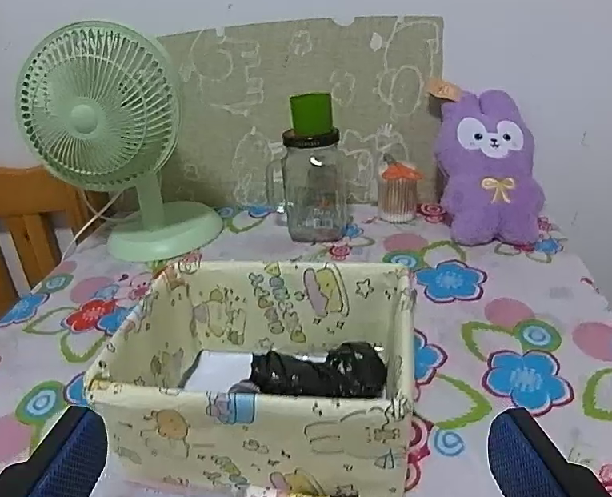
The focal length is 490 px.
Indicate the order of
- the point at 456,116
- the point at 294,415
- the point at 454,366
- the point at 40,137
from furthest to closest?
the point at 456,116
the point at 40,137
the point at 454,366
the point at 294,415

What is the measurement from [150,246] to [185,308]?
0.272 metres

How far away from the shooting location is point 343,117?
70.9 centimetres

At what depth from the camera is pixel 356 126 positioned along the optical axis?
71.3 cm

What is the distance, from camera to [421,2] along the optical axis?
2.025 feet

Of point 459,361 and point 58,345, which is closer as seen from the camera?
point 459,361

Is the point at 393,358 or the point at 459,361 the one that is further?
the point at 459,361

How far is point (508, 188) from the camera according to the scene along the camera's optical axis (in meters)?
0.579

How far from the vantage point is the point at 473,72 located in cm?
65.0

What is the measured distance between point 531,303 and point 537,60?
377 millimetres

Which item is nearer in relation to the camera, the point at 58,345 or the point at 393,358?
the point at 393,358

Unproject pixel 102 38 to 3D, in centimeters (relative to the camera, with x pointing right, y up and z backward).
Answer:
(-22.3, 23.6, -47.8)

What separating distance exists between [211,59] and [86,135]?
257 millimetres

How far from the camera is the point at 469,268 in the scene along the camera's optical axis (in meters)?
0.552

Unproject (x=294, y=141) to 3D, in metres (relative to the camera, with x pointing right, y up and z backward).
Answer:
(-0.014, 0.131, -0.592)

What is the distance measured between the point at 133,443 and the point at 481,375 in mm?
281

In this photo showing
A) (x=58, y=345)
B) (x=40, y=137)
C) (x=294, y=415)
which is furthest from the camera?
(x=40, y=137)

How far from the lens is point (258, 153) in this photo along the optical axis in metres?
0.750

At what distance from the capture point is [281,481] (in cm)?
27.9

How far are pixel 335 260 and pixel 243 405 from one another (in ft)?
1.171

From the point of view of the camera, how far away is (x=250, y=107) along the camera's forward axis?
0.720 metres

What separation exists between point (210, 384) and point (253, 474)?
128 millimetres

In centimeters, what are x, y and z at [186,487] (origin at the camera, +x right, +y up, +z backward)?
(-7.7, -15.4, -28.5)
